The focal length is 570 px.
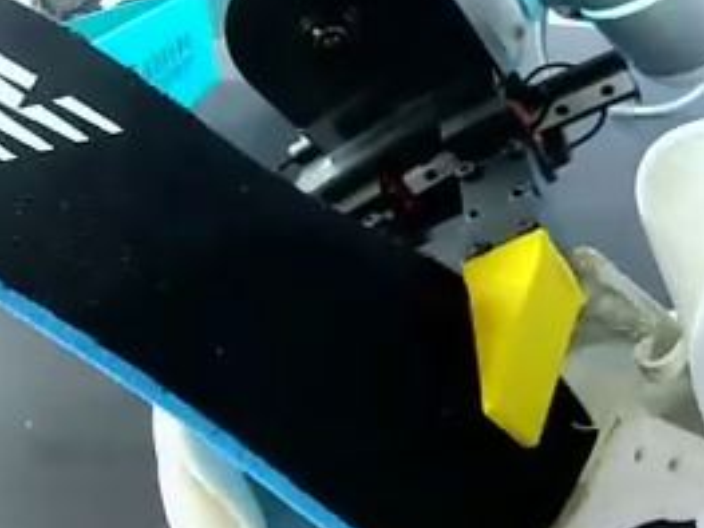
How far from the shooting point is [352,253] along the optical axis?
10.5 cm

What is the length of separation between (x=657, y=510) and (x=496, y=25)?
210 millimetres

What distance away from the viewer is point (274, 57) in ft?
0.552

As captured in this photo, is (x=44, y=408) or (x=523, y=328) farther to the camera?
(x=44, y=408)

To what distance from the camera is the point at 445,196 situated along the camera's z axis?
17.2 cm

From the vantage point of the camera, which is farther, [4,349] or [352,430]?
[4,349]

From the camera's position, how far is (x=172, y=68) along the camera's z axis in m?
0.590

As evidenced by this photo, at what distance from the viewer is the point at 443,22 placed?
0.524 ft

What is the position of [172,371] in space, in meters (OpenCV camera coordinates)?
(-0.025, 0.014, 0.075)

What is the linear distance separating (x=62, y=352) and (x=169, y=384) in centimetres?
30.0

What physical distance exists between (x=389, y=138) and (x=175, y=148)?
0.313 ft

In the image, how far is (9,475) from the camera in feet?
0.831

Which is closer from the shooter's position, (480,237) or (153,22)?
(480,237)

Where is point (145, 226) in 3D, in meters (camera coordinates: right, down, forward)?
(-0.031, -0.007, 0.081)

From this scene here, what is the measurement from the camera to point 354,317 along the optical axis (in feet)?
0.326

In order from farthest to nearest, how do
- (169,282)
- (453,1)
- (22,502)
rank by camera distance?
(22,502), (453,1), (169,282)

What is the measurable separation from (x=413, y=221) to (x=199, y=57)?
59.2cm

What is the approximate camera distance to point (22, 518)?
0.757 ft

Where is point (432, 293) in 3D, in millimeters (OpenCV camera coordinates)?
(16, 6, 116)

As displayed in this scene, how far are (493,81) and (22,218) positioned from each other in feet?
0.450

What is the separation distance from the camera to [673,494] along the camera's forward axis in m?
0.113

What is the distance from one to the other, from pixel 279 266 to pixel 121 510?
200mm

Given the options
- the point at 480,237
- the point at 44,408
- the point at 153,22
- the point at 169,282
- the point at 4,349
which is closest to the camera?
the point at 169,282
